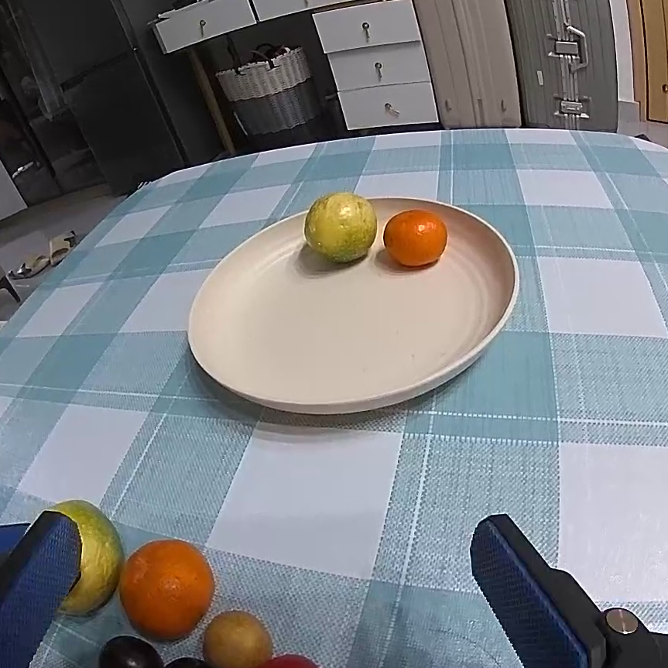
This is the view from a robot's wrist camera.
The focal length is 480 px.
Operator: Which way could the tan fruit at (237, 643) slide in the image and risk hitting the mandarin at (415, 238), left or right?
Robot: right
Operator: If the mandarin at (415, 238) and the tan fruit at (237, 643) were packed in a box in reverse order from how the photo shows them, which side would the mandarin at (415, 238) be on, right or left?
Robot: left
